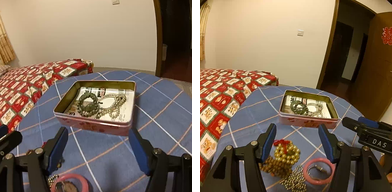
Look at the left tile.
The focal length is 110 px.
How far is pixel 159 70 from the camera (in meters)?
1.28

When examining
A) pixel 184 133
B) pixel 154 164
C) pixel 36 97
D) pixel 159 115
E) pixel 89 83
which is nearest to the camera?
pixel 154 164

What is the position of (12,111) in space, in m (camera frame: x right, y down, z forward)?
(-0.378, 0.063, 0.394)

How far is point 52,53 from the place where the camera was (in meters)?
1.79

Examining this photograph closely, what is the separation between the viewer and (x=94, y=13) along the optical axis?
1.11 meters

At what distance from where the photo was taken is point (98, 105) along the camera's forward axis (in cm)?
32.3

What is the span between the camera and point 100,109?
0.31 metres

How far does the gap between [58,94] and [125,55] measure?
121.1 centimetres

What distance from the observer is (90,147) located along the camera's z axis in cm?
22.4

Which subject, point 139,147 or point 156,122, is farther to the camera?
point 156,122

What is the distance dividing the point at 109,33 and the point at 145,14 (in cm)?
52.4

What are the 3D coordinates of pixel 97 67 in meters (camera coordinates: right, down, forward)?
(0.024, -0.443, 1.658)

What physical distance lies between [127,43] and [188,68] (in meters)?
1.32

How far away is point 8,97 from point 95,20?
50.55 inches

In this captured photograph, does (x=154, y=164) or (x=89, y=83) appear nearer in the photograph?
(x=154, y=164)

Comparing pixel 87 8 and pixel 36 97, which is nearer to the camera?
pixel 36 97

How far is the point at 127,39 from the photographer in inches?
47.20

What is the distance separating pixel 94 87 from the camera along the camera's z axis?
372mm

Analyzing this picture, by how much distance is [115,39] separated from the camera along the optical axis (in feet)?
4.12

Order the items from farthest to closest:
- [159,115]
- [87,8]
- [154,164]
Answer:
1. [87,8]
2. [159,115]
3. [154,164]

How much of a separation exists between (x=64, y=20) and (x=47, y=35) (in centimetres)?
47.8

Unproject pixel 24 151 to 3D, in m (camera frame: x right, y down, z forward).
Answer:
(-0.197, 0.152, 0.229)

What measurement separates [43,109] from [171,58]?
2.43 m
